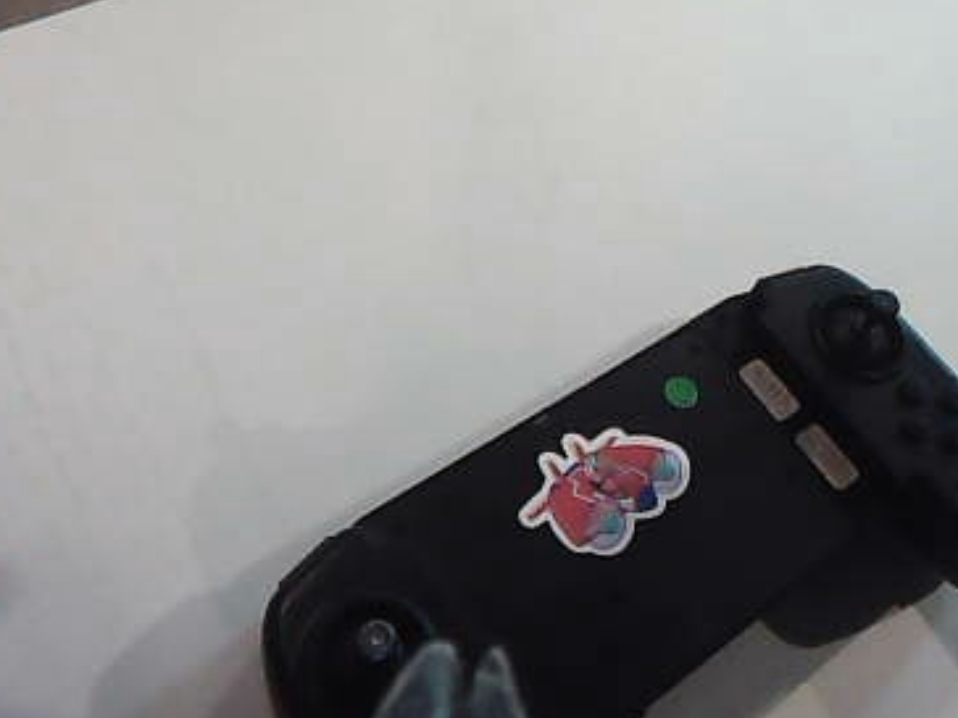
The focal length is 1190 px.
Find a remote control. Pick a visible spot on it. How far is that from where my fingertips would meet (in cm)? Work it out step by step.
Where the fingertips would meet: at (460, 705), depth ≈ 9.5 cm
Remote control: at (659, 527), depth ≈ 32.5 cm
Ahead = object depth - fingertip depth = 32.5 - 9.5 = 23.0 cm
Right of the fingertips ≈ 3.1 cm
Down from the fingertips ≈ 4.4 cm
Total distance = sqrt(ahead^2 + right^2 + down^2) = sqrt(23.0^2 + 3.1^2 + 4.4^2) = 23.6 cm
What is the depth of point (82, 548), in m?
0.31
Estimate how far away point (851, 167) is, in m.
0.45
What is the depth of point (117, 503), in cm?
31.5
